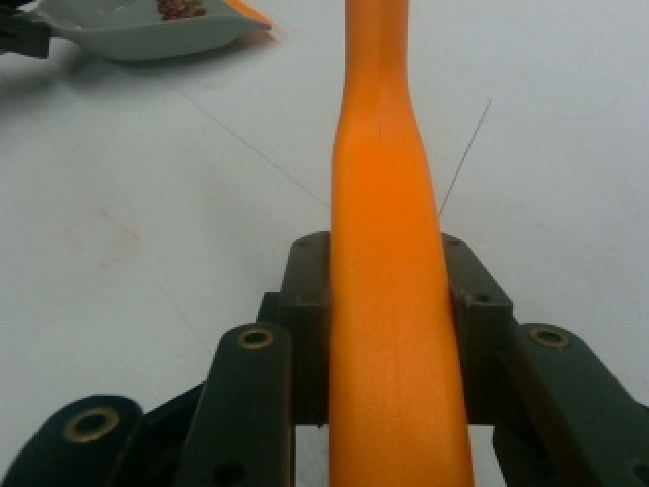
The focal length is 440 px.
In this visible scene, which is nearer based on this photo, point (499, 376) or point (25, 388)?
point (499, 376)

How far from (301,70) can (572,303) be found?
23.9 cm

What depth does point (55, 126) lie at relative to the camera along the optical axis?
0.320m

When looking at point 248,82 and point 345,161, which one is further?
point 248,82

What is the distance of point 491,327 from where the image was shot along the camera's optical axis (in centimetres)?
7.5

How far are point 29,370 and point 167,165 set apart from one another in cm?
13.5

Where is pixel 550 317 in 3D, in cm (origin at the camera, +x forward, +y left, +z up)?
(18.1, -9.5, -3.1)

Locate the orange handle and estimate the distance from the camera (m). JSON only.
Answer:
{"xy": [390, 305], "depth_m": 0.081}

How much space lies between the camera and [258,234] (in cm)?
23.2

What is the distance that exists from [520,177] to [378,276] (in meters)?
0.177

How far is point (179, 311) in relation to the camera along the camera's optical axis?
0.691ft

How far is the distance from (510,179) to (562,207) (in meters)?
0.030

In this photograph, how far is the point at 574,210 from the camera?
212 mm

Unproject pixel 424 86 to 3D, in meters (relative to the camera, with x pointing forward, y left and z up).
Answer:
(0.289, -0.066, 0.104)

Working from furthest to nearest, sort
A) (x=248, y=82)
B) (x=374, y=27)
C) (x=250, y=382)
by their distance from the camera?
(x=248, y=82) → (x=374, y=27) → (x=250, y=382)

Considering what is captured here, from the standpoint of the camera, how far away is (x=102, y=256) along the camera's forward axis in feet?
0.784

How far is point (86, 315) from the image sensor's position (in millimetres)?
217

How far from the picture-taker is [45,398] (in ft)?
0.636
